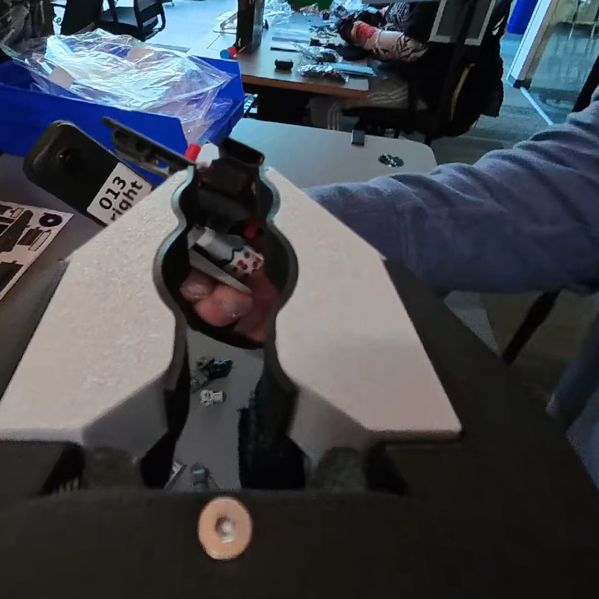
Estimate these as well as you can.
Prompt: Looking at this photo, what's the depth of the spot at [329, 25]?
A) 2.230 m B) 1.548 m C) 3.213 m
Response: A)

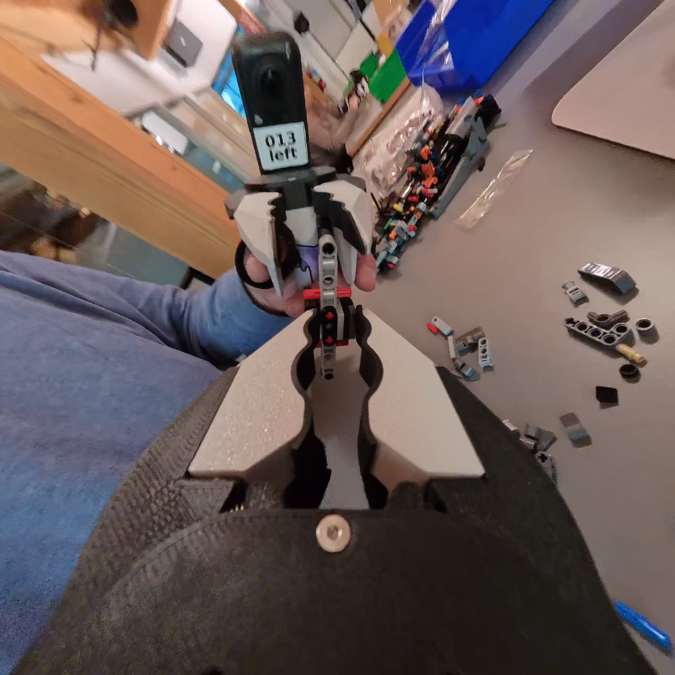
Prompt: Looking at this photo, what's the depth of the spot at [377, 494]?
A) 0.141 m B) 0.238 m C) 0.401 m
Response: B)

